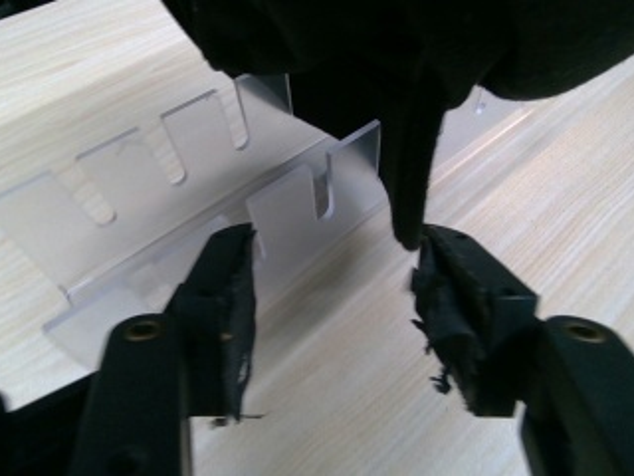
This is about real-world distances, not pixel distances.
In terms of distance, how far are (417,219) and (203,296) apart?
0.203ft

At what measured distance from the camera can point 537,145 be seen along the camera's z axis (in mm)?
270

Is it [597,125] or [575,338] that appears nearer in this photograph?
[575,338]

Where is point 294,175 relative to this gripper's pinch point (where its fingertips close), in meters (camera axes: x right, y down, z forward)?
(-0.014, -0.031, 0.047)

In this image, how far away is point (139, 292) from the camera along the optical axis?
13.4cm

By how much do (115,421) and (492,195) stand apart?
0.234m

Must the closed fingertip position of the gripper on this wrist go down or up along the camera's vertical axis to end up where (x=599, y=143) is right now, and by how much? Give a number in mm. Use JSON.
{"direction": "up", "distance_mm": 66}

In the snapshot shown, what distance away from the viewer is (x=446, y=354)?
8.6 cm

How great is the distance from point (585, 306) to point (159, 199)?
0.687ft

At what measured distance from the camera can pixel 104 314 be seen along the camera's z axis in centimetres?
13.5

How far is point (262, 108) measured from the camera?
22.0 centimetres

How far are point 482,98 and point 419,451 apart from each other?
0.184 meters

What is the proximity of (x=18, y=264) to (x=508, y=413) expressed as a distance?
9.34 inches

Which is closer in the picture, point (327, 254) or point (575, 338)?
point (575, 338)

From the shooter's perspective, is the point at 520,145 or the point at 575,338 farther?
the point at 520,145

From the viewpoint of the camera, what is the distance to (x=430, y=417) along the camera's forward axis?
17.5cm

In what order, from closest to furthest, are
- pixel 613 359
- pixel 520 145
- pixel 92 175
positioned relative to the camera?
pixel 613 359, pixel 92 175, pixel 520 145

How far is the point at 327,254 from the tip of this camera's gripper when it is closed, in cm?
10.8

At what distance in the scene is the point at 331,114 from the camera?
21.1 centimetres

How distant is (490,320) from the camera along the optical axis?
7.7cm

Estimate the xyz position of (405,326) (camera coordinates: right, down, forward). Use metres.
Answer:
(0.040, 0.040, 0.199)

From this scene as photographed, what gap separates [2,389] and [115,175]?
10.6 centimetres

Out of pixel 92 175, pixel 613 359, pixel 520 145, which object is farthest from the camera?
pixel 520 145

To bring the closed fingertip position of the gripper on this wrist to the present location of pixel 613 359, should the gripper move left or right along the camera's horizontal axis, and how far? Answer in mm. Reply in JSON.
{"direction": "right", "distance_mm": 38}

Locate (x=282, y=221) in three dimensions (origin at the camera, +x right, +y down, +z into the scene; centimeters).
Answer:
(-1.4, -0.7, 17.6)

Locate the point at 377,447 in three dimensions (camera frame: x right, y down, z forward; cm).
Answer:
(2.3, 8.2, 16.8)

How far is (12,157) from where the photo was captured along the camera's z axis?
26.7 centimetres
